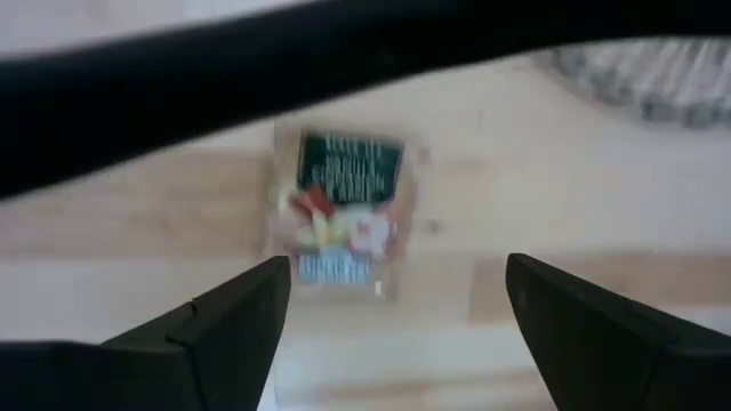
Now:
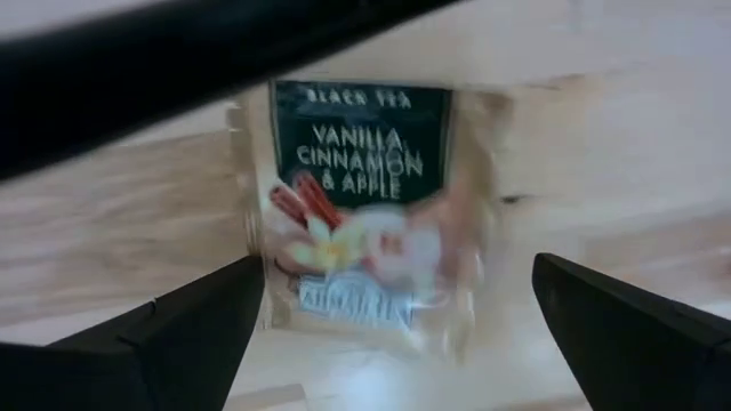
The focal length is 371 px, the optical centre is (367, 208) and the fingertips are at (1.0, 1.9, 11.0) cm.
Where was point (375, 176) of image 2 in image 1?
[357, 188]
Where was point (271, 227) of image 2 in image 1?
[285, 220]
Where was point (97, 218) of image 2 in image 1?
[167, 198]
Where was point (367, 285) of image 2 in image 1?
[344, 256]
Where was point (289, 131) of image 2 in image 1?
[310, 159]
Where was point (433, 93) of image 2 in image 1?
[395, 145]
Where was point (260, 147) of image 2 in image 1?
[290, 167]
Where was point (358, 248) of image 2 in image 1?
[342, 232]
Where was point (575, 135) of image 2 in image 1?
[469, 188]
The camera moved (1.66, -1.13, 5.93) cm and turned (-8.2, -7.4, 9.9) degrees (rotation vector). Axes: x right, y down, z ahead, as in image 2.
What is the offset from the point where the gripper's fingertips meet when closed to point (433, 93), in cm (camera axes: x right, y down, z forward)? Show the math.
Same point in image 1: (395, 145)
Lens distortion: too large to triangulate
Depth by eye ≈ 9.4 cm
Right of the camera = (x - centre x) * depth / focal length = (433 - 367) * 9.4 / 371 = 1.7 cm
Down from the camera = (y - centre y) * depth / focal length = (93 - 208) * 9.4 / 371 = -2.9 cm
Offset = (right, down, depth) - fingertips = (1.7, -2.9, 9.4) - (1.0, 1.9, 11.0) = (0.7, -4.8, -1.6) cm
Between the fingers? no
